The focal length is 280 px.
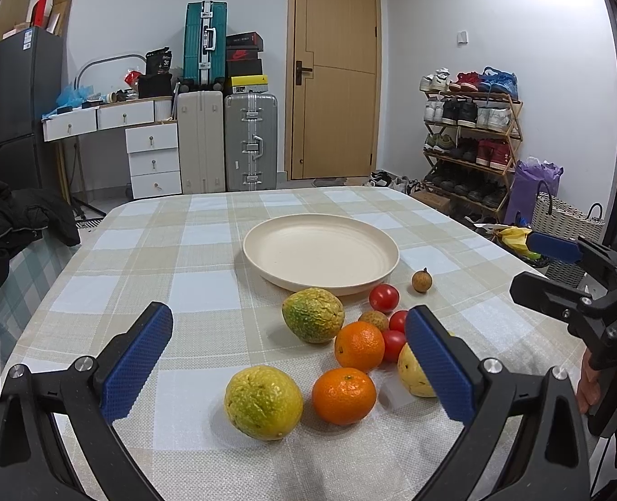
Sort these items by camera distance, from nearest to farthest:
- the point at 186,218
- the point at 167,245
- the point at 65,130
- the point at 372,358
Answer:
the point at 372,358 < the point at 167,245 < the point at 186,218 < the point at 65,130

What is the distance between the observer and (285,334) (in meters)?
0.244

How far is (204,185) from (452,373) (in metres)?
1.835

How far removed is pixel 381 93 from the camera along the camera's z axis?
2312 mm

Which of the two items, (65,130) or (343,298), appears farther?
(65,130)

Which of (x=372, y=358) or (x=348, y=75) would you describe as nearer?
(x=372, y=358)

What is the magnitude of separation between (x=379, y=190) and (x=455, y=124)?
1151mm

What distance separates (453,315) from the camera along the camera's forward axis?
27.0 centimetres

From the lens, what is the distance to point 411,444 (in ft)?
0.481

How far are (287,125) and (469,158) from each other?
4.831 ft

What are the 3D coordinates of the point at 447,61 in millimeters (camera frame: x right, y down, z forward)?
(1087, -1377, 1545)

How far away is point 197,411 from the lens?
16.2 cm

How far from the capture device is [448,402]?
0.070 metres

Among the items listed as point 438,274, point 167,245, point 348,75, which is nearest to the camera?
point 438,274

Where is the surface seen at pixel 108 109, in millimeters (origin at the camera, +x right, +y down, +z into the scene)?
(-1209, -829, 1200)

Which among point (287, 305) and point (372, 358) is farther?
point (287, 305)

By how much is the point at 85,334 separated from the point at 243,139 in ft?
5.375

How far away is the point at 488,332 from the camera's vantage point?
0.241 metres

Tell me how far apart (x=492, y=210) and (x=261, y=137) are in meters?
1.477

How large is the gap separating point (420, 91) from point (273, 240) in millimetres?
2226

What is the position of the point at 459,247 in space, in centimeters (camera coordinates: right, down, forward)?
(25.4, 0.0, 42.0)

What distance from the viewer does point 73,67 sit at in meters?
1.192

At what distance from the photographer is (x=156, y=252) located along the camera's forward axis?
347 millimetres
